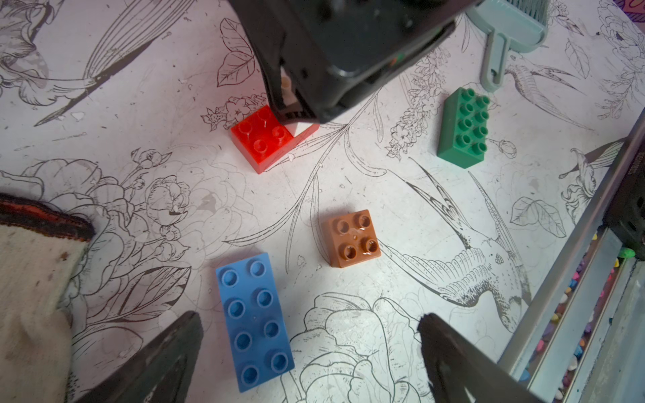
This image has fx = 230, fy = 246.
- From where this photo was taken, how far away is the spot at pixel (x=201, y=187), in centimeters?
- 16.4 centimeters
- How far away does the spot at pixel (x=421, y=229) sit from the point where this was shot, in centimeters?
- 19.3 centimeters
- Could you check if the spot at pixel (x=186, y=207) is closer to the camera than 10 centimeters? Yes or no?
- No
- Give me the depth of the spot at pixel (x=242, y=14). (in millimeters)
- 68 millimeters
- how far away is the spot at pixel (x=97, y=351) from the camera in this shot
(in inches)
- 5.1 inches
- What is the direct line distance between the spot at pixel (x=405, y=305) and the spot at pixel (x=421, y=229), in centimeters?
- 5.9 centimeters
